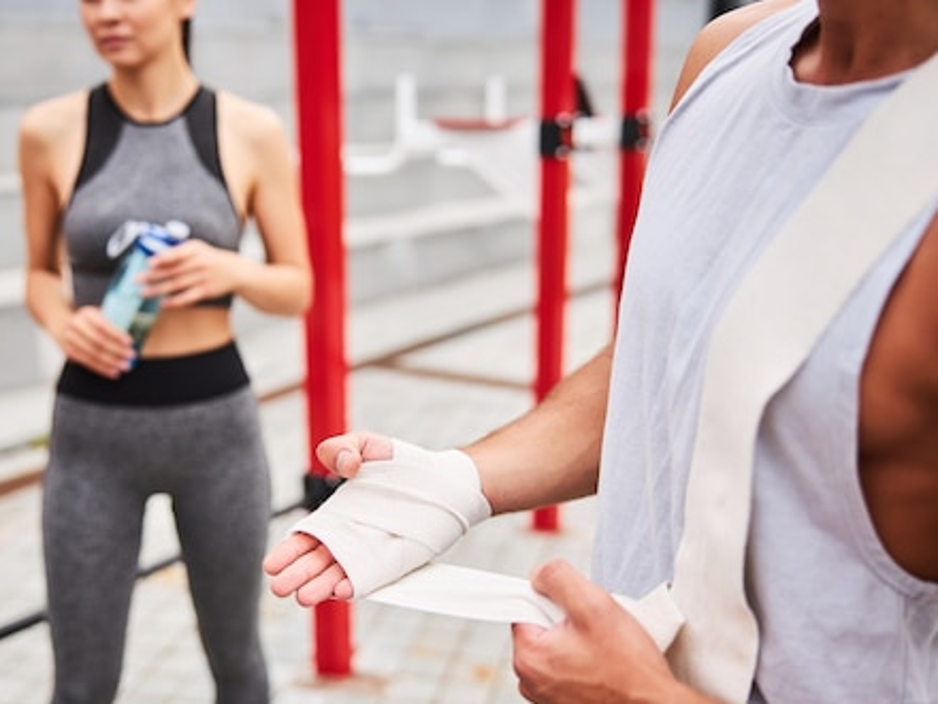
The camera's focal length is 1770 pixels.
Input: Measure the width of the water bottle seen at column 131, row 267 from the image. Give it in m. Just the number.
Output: 0.07
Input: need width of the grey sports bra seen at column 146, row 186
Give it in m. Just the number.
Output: 0.33
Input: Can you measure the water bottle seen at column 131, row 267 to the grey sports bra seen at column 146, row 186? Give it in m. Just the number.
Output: 0.14
